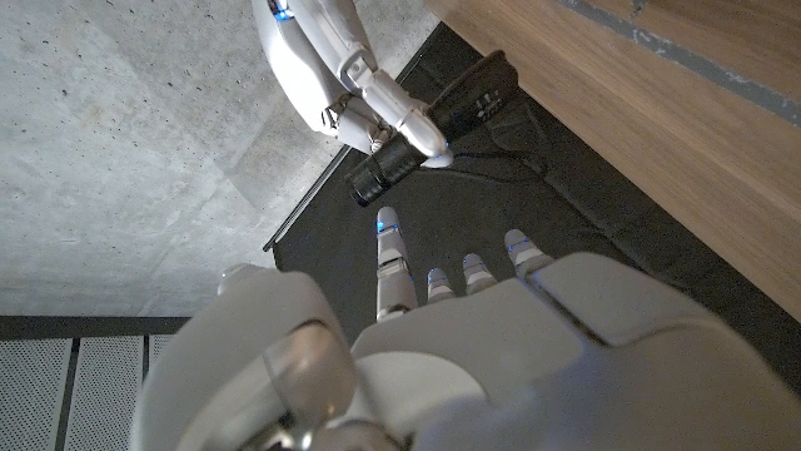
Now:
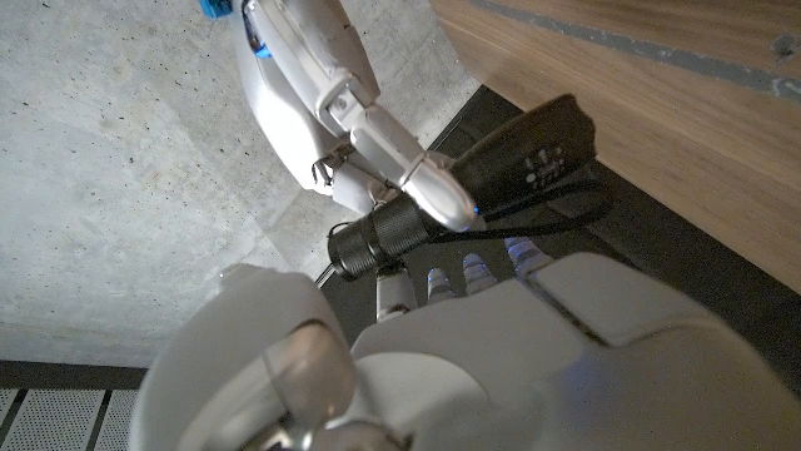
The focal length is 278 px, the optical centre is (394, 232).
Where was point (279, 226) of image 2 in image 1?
[241, 168]
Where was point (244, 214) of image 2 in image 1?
[202, 156]
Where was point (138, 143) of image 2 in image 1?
[70, 73]
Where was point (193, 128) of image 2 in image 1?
[134, 57]
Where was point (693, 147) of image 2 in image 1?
[595, 85]
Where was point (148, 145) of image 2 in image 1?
[83, 76]
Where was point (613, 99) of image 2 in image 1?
[543, 41]
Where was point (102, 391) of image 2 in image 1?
[68, 340]
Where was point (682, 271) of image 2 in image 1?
[587, 192]
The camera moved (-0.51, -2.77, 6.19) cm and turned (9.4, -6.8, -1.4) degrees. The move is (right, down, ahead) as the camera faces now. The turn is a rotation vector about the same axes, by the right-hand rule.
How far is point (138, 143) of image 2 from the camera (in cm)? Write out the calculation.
In image 1: (70, 73)
Lens distortion: small, but non-square pixels can throw off triangulation
Depth by eye ≈ 63.4 cm
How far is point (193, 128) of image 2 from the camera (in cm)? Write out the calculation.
In image 1: (134, 57)
Lens distortion: small, but non-square pixels can throw off triangulation
Depth by eye ≈ 65.3 cm
